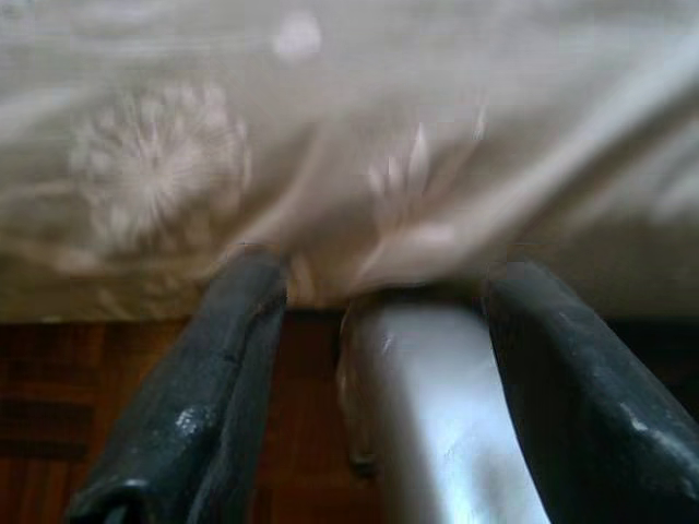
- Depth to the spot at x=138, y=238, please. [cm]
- 21.5 cm
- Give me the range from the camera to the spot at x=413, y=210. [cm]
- 20.3 cm
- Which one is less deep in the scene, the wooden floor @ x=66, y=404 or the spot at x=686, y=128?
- The spot at x=686, y=128
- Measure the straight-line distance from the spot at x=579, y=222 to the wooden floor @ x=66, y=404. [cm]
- 98.0 cm
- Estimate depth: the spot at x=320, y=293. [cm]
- 23.6 cm
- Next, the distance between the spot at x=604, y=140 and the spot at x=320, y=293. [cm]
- 15.1 cm
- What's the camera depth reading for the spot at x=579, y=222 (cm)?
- 19.8 cm
